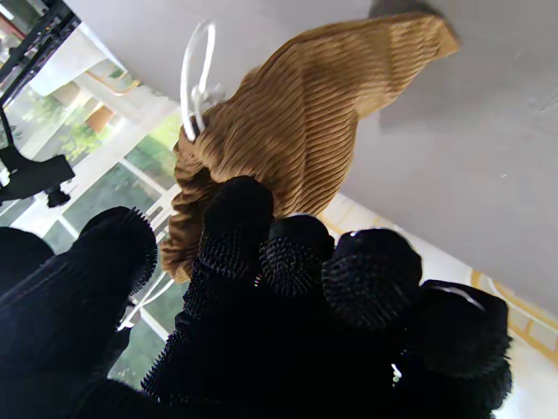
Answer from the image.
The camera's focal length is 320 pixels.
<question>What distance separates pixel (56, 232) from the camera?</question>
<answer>0.736 m</answer>
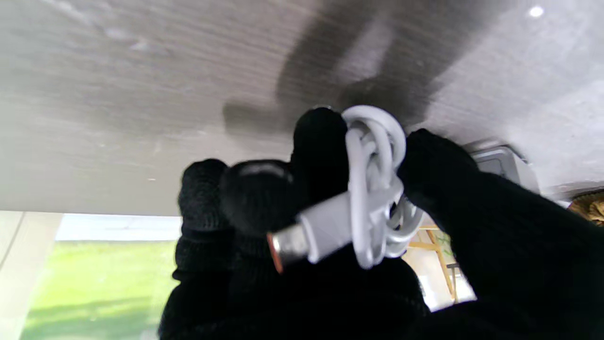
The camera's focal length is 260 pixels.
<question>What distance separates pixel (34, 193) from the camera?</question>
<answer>0.204 m</answer>
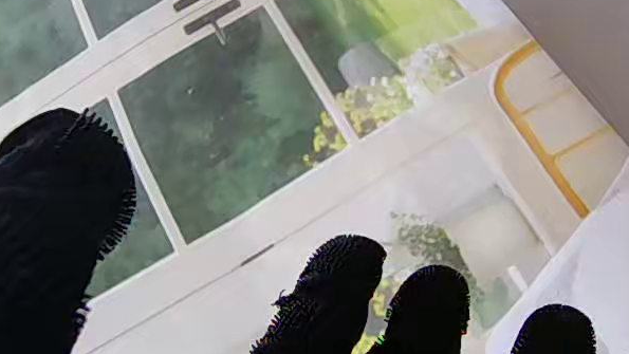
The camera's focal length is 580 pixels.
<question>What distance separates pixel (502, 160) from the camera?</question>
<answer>0.548 m</answer>
